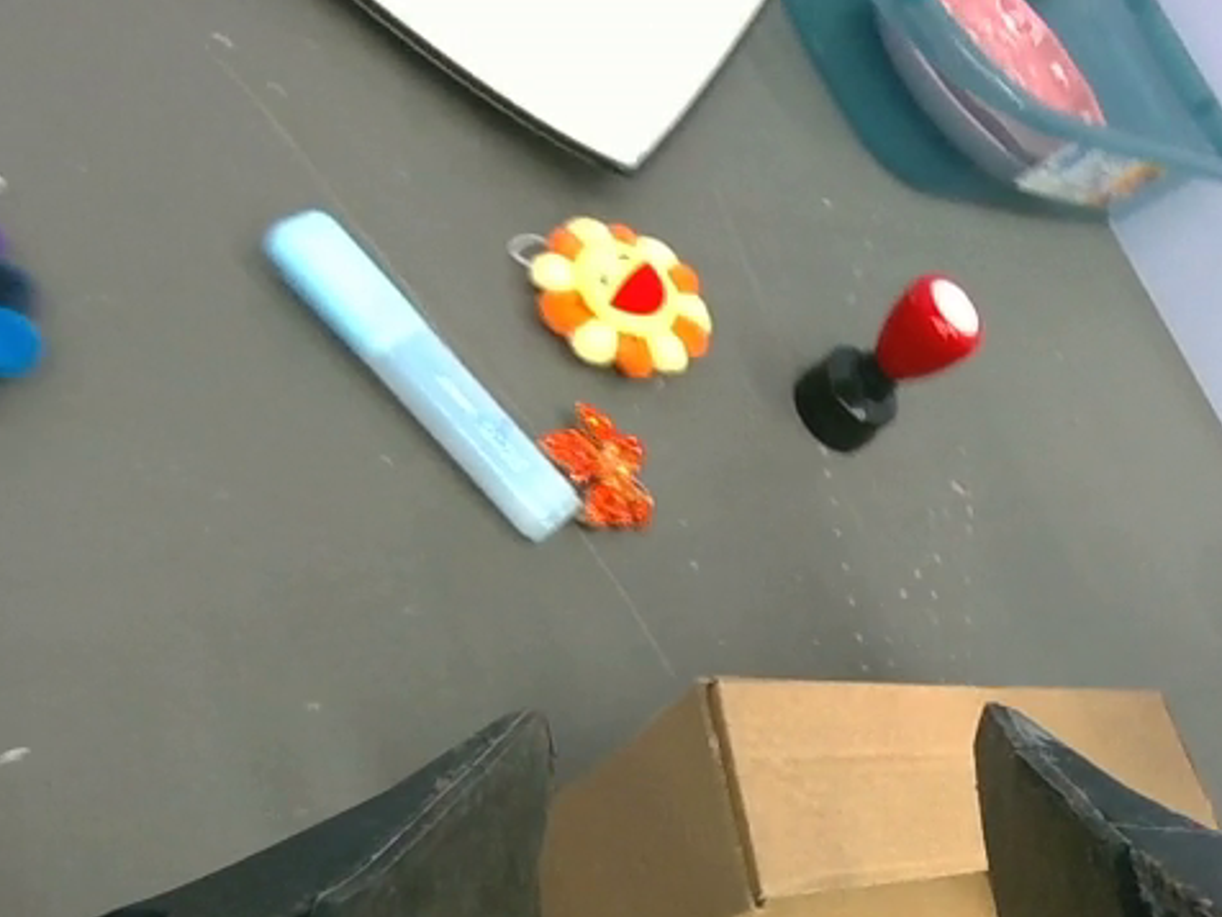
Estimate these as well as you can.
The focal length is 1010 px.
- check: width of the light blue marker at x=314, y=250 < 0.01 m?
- no
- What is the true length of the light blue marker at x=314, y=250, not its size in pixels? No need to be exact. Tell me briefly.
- Tip to tip, the light blue marker at x=314, y=250 measures about 0.12 m.
